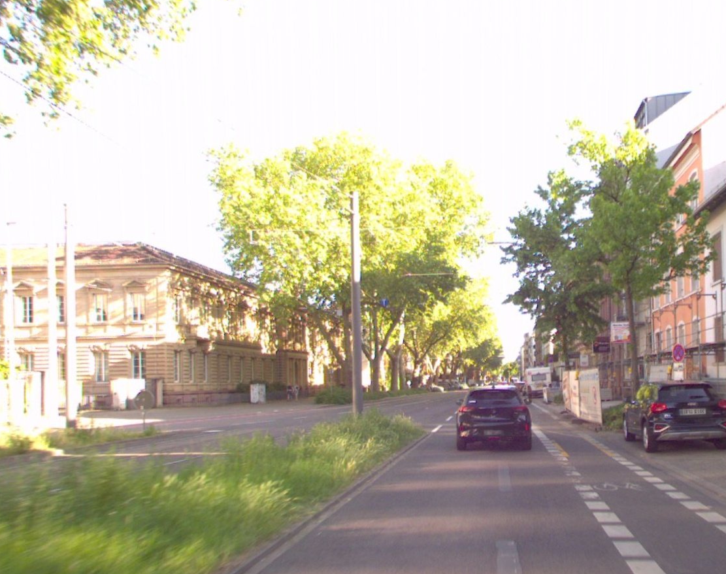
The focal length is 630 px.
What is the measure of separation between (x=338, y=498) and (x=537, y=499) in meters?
2.56

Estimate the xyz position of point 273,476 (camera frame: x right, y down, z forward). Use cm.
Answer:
(-108, 237, 815)

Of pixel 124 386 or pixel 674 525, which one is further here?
pixel 124 386

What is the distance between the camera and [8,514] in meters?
5.71

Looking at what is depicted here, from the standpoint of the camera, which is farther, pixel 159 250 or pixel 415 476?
pixel 159 250

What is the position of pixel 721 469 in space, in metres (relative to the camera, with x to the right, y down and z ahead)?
(5.96, 2.95, 9.36)

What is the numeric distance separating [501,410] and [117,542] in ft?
30.0

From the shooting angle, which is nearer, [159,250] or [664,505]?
[664,505]

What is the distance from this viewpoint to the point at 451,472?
10394 mm

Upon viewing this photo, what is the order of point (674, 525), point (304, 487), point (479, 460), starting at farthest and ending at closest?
point (479, 460) > point (304, 487) > point (674, 525)

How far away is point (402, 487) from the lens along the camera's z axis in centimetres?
905

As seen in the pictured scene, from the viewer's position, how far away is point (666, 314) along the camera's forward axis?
3067 cm

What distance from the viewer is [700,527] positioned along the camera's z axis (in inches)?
229

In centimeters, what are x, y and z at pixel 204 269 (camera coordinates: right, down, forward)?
(-1423, -134, 6511)

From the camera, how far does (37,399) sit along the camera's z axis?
36770 millimetres

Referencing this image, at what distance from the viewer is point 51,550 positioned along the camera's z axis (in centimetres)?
444

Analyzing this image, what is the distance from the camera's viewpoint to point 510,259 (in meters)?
40.3

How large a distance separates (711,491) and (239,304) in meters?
56.1

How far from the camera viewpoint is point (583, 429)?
1870 centimetres

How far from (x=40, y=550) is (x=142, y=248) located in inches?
2030

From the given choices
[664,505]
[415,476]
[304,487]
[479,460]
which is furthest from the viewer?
[479,460]

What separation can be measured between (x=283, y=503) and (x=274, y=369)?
208 feet

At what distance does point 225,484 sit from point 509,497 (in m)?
3.47
